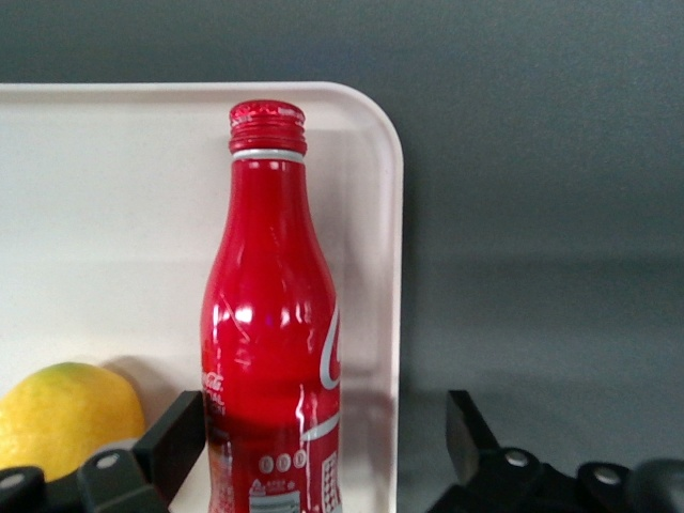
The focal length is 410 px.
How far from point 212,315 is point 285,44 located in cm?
12.6

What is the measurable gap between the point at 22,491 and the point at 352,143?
6.16 inches

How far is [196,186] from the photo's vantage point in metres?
0.186

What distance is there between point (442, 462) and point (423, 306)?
7.2 centimetres

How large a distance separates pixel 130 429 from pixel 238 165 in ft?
0.370

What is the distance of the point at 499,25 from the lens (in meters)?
0.181

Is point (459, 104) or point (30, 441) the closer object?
point (30, 441)

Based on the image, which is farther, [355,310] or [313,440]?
[355,310]

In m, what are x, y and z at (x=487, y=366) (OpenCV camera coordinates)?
(0.064, 0.049, 0.185)

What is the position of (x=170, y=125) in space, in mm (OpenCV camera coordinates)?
(-80, -60, 186)

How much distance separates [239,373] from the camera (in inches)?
5.10

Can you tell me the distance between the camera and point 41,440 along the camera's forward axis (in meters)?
0.139

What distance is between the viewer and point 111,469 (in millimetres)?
92

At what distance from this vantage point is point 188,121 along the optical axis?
0.609 ft

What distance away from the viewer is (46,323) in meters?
0.190

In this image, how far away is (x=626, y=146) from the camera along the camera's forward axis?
18.1cm

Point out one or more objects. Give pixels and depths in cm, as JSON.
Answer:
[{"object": "cream tray", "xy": [106, 191], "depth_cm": 18.8}, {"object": "yellow lemon", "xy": [64, 417], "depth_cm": 14.4}, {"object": "coke bottle", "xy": [273, 321], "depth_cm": 12.9}]
